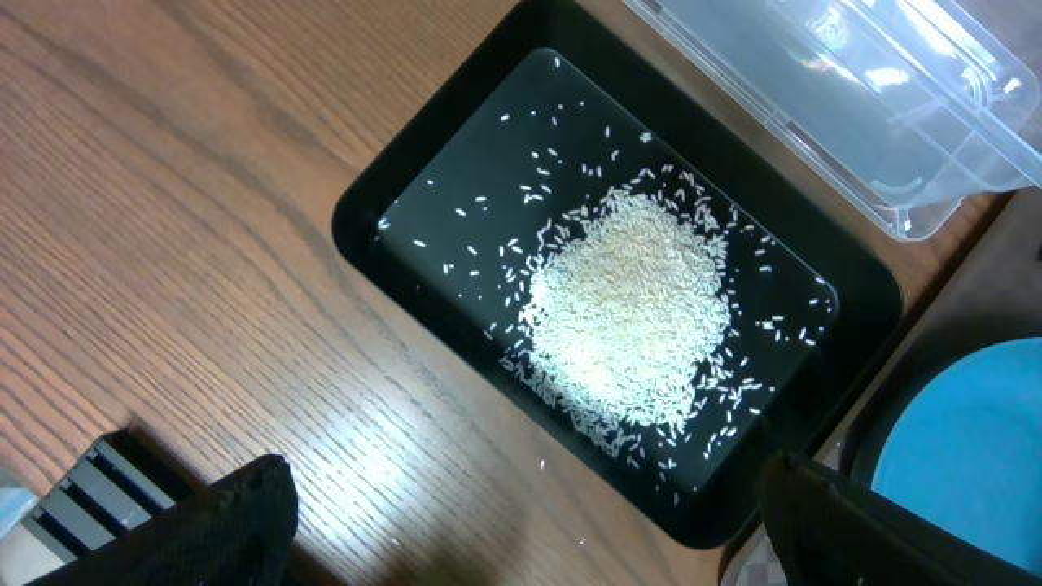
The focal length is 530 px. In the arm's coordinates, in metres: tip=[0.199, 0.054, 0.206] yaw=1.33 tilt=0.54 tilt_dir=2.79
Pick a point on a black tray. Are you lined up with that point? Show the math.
Black tray: pixel (547, 59)
Spot straight below the gripper: (498, 381)
Error right in the picture: about 0.027 m
Error up in the picture: about 0.194 m
Picture right, in the arm's axes = (cos(yaw), sin(yaw)) = (cos(1.33), sin(1.33)) = (0.238, 0.971)
Picture up, in the arm's axes = (-sin(yaw), cos(yaw)) = (-0.971, 0.238)
Move = error right * picture right + error up * picture up = 0.027 * (0.238, 0.971) + 0.194 * (-0.971, 0.238) = (-0.182, 0.072) m
New position = tip + move = (0.199, 0.054) + (-0.182, 0.072) = (0.017, 0.126) m
Length of the move = sqrt((-0.182)^2 + 0.072^2) = 0.196 m
Lined up (within 0.02 m)? 0.196 >= 0.02, so no
